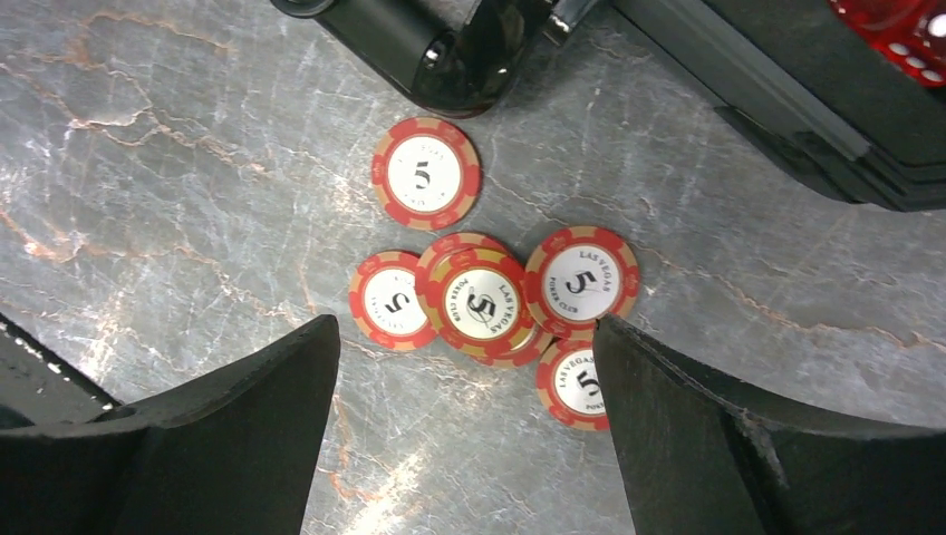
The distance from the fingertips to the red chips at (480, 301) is 2.3 cm.
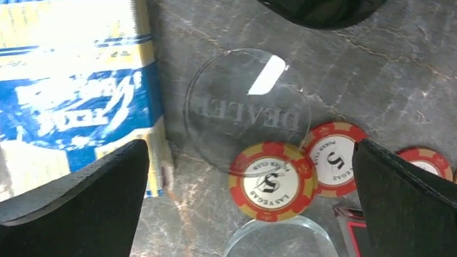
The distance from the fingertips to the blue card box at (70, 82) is 7.8 cm.
